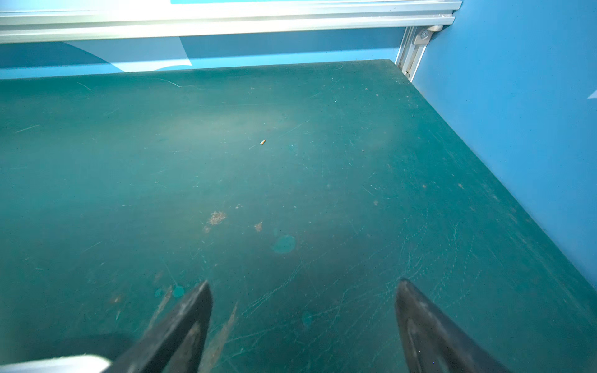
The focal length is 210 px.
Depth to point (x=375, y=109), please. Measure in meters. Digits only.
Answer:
0.311
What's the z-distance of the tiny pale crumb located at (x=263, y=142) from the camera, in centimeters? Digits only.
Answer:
26.0
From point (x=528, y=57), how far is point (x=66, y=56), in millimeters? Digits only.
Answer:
621
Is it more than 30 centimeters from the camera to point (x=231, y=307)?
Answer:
no
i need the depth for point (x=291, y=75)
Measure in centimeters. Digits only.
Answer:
36.2
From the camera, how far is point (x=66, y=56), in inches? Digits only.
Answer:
13.0
